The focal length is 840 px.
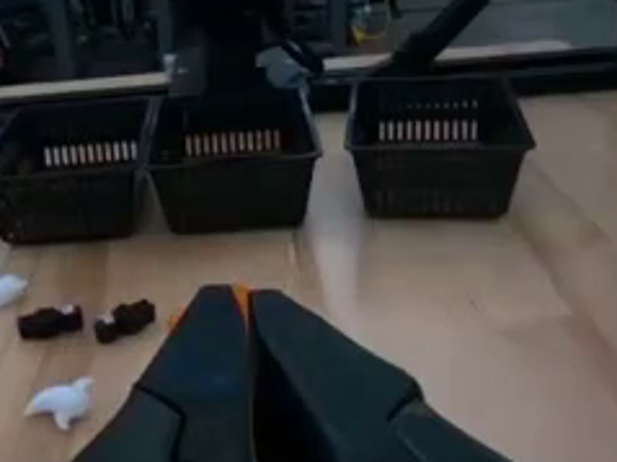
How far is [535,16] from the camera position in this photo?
12.992 feet

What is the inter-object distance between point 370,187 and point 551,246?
0.364 feet

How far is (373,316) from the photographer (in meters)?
0.45

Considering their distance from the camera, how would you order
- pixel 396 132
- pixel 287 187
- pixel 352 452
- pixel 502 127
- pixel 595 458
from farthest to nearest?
1. pixel 396 132
2. pixel 502 127
3. pixel 287 187
4. pixel 595 458
5. pixel 352 452

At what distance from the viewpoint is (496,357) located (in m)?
0.41

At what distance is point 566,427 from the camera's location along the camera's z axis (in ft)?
1.20

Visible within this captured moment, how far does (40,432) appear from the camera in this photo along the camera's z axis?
0.37 m

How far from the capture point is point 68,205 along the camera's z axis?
1.727 ft

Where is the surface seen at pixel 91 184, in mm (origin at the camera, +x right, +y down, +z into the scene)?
(-139, -30, 522)

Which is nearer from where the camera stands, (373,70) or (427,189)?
(427,189)

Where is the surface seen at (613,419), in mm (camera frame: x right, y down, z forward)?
(125, 78, 370)

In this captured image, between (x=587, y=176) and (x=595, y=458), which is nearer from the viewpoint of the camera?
(x=595, y=458)

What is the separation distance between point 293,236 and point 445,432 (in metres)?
0.46

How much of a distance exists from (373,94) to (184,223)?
199mm

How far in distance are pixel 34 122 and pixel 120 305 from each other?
0.26 meters

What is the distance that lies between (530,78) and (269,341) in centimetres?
71.0

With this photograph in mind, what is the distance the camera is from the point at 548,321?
43.7 cm

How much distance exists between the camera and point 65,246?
53.0 cm

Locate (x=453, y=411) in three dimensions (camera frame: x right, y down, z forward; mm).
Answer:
(61, 78, 376)

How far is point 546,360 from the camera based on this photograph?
0.41m

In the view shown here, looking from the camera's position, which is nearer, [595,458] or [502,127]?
[595,458]

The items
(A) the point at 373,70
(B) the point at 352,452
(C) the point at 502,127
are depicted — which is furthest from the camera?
(A) the point at 373,70
